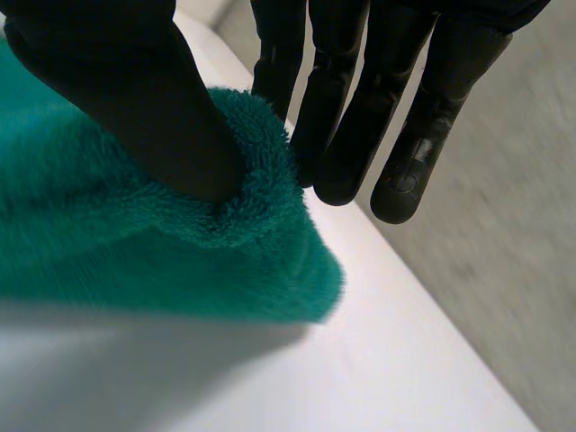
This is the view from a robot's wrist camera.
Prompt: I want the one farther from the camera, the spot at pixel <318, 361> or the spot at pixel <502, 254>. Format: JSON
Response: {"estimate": "spot at pixel <502, 254>"}

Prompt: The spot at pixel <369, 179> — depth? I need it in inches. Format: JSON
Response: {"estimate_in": 26.0}

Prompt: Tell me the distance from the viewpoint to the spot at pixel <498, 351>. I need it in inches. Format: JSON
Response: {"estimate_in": 21.6}

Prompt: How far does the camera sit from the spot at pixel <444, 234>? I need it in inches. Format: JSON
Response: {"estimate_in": 23.3}

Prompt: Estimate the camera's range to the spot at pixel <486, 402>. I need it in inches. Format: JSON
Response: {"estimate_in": 18.1}

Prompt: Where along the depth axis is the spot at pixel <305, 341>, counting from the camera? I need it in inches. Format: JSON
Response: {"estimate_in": 11.6}

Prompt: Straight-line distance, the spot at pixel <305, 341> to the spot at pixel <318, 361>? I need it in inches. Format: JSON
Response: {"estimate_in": 0.7}

